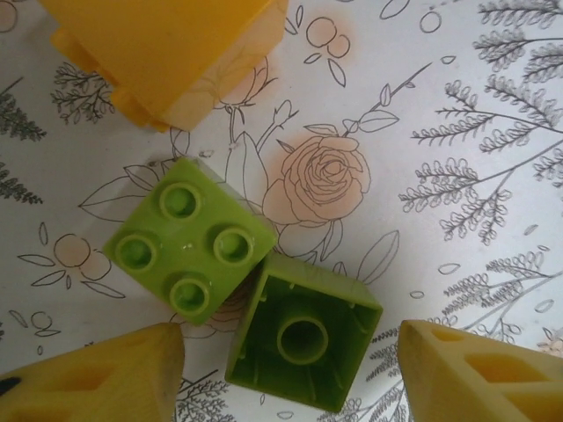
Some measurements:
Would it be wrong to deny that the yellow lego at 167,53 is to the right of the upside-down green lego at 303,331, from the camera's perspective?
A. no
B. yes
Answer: A
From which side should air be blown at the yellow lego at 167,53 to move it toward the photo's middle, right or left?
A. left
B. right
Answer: A
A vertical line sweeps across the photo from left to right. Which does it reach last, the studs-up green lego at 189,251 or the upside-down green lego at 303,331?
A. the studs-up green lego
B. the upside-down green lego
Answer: B
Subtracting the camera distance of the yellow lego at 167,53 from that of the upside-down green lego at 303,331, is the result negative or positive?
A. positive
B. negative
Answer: A
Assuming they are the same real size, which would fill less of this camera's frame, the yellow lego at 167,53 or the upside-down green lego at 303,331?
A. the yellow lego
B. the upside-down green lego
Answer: B
